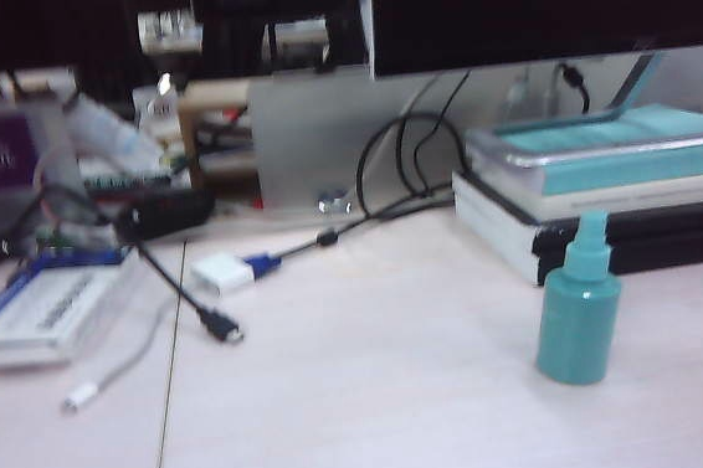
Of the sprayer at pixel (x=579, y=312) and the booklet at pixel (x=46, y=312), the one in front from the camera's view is the sprayer.
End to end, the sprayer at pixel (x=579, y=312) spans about 11.7 centimetres.
